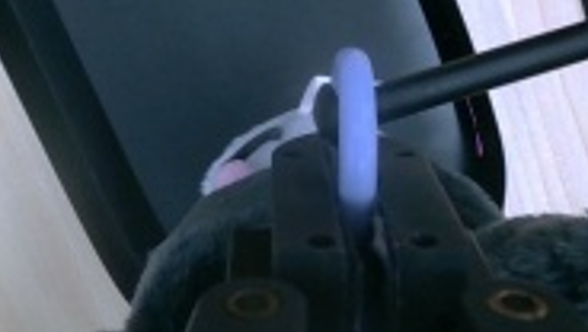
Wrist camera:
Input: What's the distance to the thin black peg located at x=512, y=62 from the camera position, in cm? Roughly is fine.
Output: ~10 centimeters
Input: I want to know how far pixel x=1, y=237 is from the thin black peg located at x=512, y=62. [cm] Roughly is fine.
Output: ~25 centimeters
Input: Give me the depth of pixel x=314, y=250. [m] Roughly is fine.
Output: ~0.08 meters
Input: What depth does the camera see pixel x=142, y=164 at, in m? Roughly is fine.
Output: ~0.28 meters
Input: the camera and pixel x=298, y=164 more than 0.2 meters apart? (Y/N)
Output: N
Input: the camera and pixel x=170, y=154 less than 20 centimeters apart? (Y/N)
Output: N
